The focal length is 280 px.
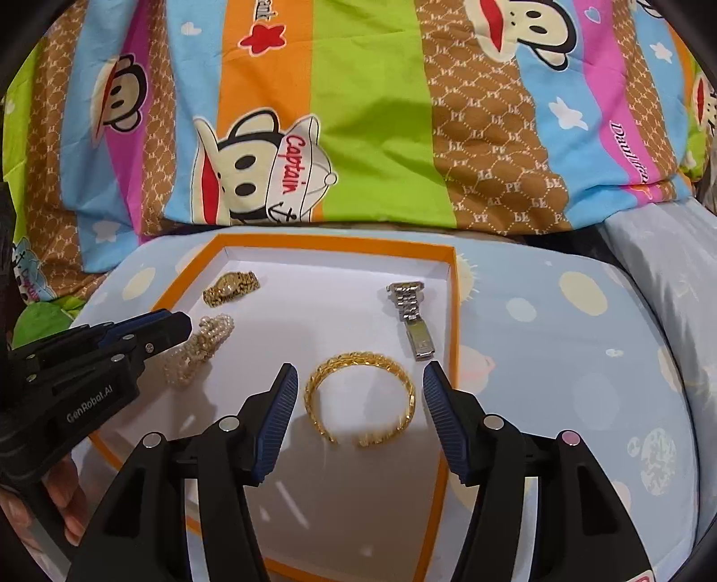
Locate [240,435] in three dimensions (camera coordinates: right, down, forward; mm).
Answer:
(-34, 38, 67)

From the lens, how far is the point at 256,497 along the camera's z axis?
0.11 metres

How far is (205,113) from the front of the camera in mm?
264

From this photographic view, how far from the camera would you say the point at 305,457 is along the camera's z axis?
12.3 cm

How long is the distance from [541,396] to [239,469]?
0.16 m

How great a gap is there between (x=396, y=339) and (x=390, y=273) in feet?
0.20

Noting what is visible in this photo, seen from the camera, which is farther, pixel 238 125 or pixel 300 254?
pixel 238 125

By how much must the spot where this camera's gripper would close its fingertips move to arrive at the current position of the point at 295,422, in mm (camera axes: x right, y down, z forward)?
(-36, 29, 8)

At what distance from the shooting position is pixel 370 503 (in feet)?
0.34

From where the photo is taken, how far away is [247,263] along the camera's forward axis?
23.5 cm

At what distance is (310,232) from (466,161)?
19.0 cm

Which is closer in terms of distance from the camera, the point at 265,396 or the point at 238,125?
the point at 265,396

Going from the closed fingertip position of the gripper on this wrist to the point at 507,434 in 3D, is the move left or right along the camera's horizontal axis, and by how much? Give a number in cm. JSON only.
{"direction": "right", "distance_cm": 4.1}

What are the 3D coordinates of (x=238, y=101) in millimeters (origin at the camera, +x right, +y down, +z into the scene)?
(-162, -267, 271)

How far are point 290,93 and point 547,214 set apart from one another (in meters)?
0.34

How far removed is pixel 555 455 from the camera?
0.05 metres

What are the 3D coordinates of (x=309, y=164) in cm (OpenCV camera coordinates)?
(-6.5, -17.5, 31.7)

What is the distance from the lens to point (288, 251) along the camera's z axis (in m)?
0.22

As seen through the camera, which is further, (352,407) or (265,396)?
(352,407)

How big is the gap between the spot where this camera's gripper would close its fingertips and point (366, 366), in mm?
29

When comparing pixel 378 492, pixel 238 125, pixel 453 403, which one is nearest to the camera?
pixel 453 403

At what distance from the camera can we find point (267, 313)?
195mm

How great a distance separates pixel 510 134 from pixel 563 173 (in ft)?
0.27

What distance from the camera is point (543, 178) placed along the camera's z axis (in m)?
0.22

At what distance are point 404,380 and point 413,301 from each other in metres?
0.05

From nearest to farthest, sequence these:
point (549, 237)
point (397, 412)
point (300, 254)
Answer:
point (397, 412) < point (300, 254) < point (549, 237)

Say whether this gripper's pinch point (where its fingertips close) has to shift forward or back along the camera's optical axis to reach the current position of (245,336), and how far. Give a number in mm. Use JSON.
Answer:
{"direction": "forward", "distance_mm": 52}
